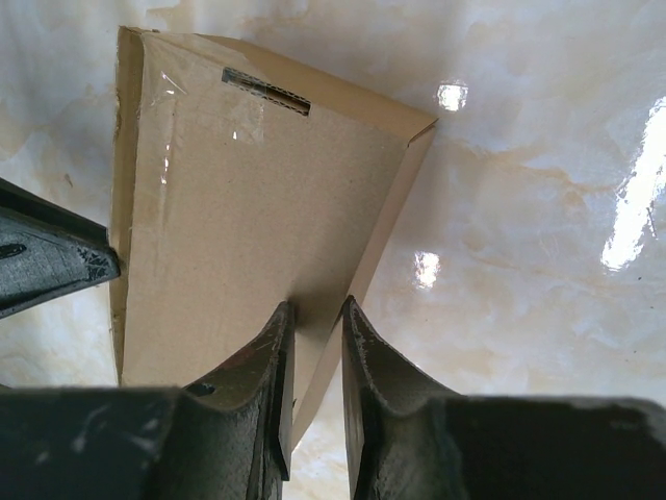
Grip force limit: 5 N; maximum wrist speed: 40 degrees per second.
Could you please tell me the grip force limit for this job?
5 N
Looking at this photo, is the spot at [219, 340] farther from the camera than the box at pixel [238, 207]? Return a boolean.
True
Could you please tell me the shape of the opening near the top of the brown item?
It is a long, narrow rectangular slot.
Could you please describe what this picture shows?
A brown cardboard box with a narrow slot near one end lies on a shiny, marbled pale surface, with black gripper fingers reaching in from the bottom and another dark piece at the left edge.
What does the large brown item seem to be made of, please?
Corrugated cardboard
